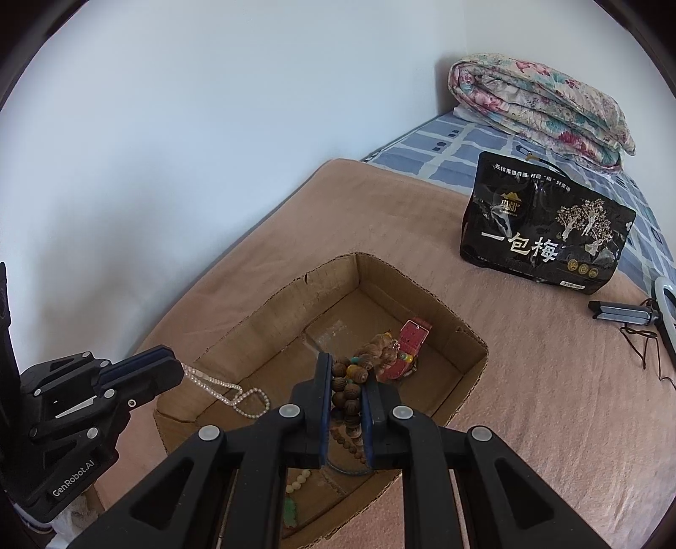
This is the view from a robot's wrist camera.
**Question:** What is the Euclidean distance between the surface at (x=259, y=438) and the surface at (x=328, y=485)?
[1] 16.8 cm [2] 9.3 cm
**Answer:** 1

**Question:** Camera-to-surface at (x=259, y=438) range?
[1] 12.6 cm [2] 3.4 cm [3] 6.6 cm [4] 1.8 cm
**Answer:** 3

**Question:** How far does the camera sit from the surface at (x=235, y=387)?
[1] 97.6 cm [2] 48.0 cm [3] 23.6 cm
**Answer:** 3

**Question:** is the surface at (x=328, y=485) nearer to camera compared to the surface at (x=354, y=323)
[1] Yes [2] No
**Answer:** 1

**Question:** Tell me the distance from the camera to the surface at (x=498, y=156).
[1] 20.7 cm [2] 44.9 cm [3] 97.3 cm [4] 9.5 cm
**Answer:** 1

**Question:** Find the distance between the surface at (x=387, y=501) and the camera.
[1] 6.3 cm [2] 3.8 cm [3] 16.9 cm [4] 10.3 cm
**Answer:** 3

